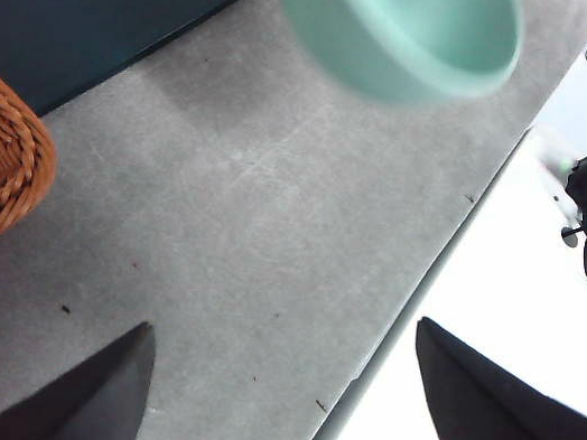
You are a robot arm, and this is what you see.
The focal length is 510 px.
How far is the point at (416, 89) from where the picture was taken?
25.0 cm

Check whether the distance from the camera to the desk at (244, 234) exceeds 10 cm.
yes

How far away from the viewer does the point at (298, 189) sit?
36.1 cm

Find the distance between the point at (435, 271) and the camera.
39.0 cm

Now determine: the point at (161, 0) or the point at (180, 234), which is farther from the camera?
the point at (161, 0)

Report the depth value at the point at (308, 370).
31.8 cm

